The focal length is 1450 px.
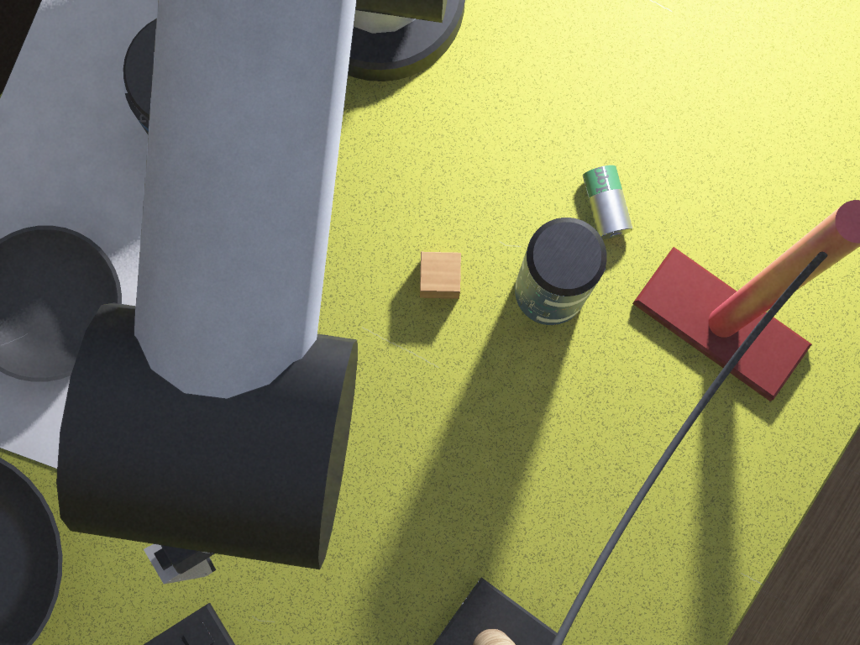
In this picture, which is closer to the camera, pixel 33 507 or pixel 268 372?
pixel 268 372

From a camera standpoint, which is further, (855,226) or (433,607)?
(433,607)

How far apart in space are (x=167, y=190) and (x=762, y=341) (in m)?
0.620

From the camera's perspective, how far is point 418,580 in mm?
1054

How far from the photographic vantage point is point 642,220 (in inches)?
43.13

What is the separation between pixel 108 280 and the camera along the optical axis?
3.502ft

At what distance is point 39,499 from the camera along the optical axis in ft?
3.346

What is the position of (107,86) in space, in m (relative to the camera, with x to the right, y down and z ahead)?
(-0.245, -0.180, 1.108)

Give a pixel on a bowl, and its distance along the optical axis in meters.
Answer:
(49, 299), 1.079 meters

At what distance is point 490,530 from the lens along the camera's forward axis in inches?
41.71

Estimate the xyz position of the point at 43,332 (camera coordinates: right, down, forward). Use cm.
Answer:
(-28.6, 0.7, 107.5)

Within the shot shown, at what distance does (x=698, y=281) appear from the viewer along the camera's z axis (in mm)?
1073

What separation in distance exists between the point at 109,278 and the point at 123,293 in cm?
2.2

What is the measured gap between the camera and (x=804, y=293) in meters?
1.087

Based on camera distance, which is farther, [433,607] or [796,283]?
[433,607]

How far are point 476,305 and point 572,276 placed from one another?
146 mm

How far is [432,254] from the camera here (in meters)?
1.061

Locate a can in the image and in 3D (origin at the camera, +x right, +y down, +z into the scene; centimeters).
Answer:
(559, 270), at (8.5, -3.4, 95.3)

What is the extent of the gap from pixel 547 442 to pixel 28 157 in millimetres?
445
